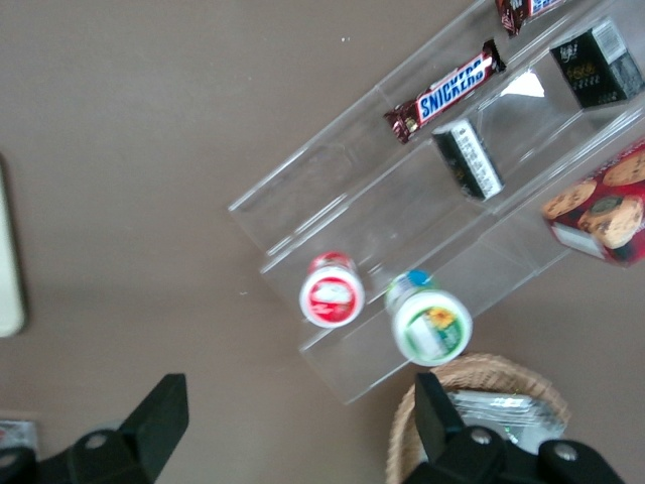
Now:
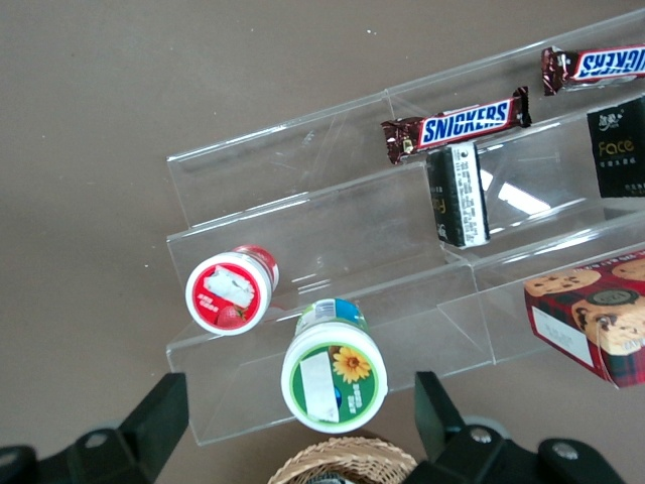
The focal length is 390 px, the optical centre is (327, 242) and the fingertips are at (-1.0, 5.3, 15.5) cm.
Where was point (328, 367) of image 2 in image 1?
[425, 325]
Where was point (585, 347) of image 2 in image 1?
[594, 248]
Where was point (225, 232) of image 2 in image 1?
[300, 251]
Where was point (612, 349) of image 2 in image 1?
[612, 245]
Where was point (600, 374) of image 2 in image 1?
[610, 263]
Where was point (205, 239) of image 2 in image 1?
[288, 261]
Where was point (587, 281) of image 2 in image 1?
[585, 196]
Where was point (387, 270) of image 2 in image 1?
[433, 232]
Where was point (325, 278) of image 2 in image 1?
[387, 256]
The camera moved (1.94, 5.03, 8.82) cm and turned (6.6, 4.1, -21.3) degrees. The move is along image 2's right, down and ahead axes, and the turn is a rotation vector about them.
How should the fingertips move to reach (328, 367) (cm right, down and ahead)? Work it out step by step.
Same point in image 1: (425, 325)
Lens distortion: small
Without the rotation = (425, 325) rotated by (-6.6, -4.1, 21.3) degrees = (354, 397)
Parallax in y = 397 - 367 = 30 px
Pixels from centre = 397 - 242 = 155 px
Depth = (focal length * move down - pixels from centre * move ahead) / parallax = (390 * 5.03 - 155 * 8.82) / 30 = (1961.7 - 1367.1) / 30 = 594.6 / 30 = 19.8 cm
Right of the camera = (x - centre x) * depth / focal length = (328 - 327) * 19.8 / 390 = 0.1 cm
Down from the camera = (y - centre y) * depth / focal length = (367 - 242) * 19.8 / 390 = 6.3 cm
From the fingertips = (right, down, depth) - fingertips = (0.1, 6.3, 19.8) - (-1.0, 5.3, 15.5) = (1.1, 1.0, 4.3) cm
Between the fingers? no
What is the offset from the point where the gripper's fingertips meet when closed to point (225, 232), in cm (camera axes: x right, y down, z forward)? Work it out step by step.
Same point in image 1: (300, 251)
Lens distortion: small
Without the rotation = (300, 251) rotated by (-6.6, -4.1, 21.3) degrees = (262, 280)
Parallax in y = 280 - 232 = 48 px
Pixels from centre = 280 - 242 = 38 px
Depth = (focal length * move down - pixels from centre * move ahead) / parallax = (390 * 5.03 - 38 * 8.82) / 48 = (1961.7 - 335.16) / 48 = 1626.54 / 48 = 33.9 cm
Right of the camera = (x - centre x) * depth / focal length = (225 - 327) * 33.9 / 390 = -8.9 cm
Down from the camera = (y - centre y) * depth / focal length = (232 - 242) * 33.9 / 390 = -0.9 cm
From the fingertips = (right, down, depth) - fingertips = (-8.9, -0.9, 33.9) - (-1.0, 5.3, 15.5) = (-7.9, -6.2, 18.4) cm
Between the fingers? no
